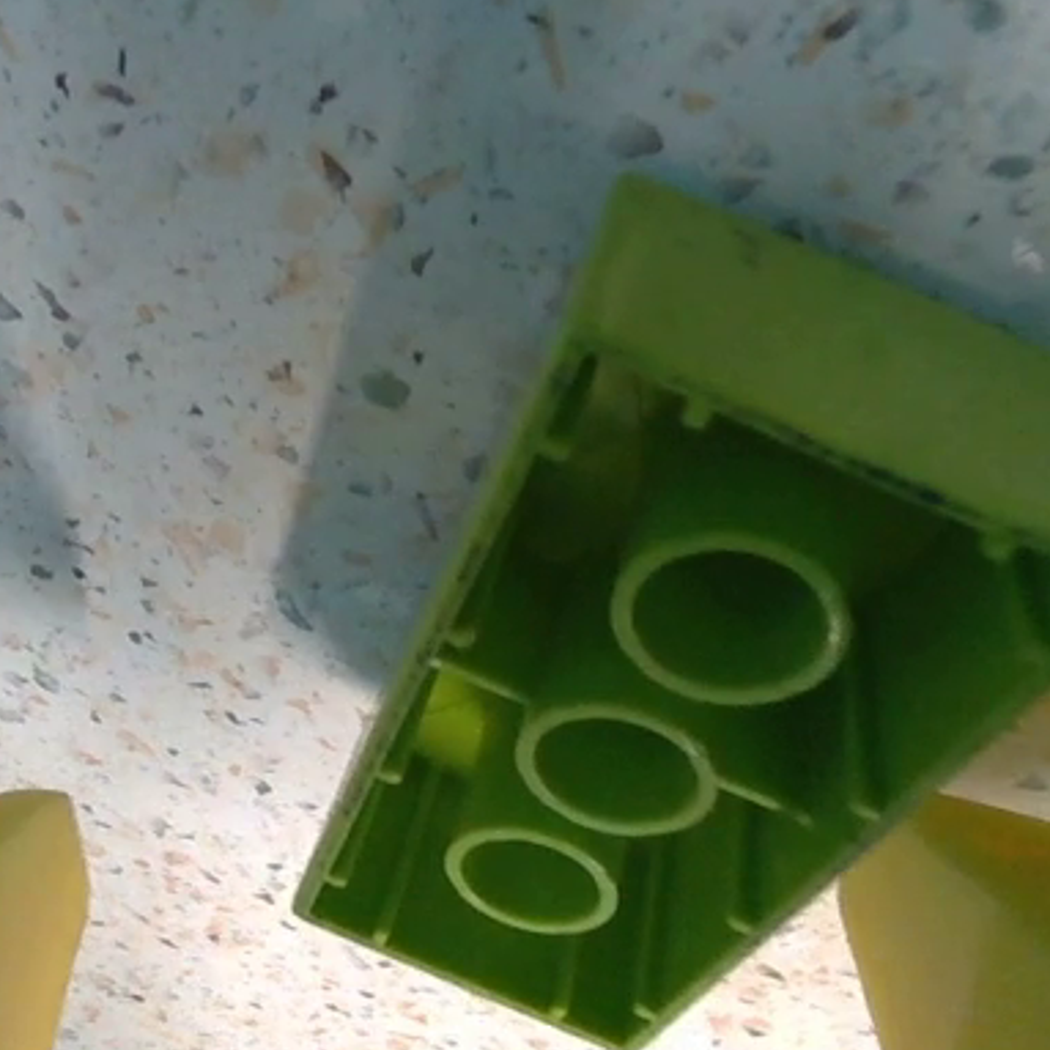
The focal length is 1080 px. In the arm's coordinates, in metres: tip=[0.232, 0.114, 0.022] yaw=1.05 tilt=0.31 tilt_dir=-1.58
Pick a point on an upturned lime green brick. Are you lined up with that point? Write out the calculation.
Upturned lime green brick: at (716, 653)
Spot straight below the gripper: (461, 842)
Offset right in the image ≈ 0.017 m
Offset up in the image ≈ 0.034 m
Image right, in the arm's axes = (cos(yaw), sin(yaw)) = (cos(1.05), sin(1.05)) = (0.498, 0.867)
Image up, in the arm's axes = (-sin(yaw), cos(yaw)) = (-0.867, 0.498)
Move = offset right × image right + offset up × image up = 0.017 × (0.498, 0.867) + 0.034 × (-0.867, 0.498) = (-0.021, 0.032) m
Goal = tip + move = (0.232, 0.114) + (-0.021, 0.032) = (0.211, 0.146) m
Distance to move = √((-0.021)² + 0.032²) = 0.038 m
Lined up (within 0.02 m)? 0.038 ≥ 0.02, so no
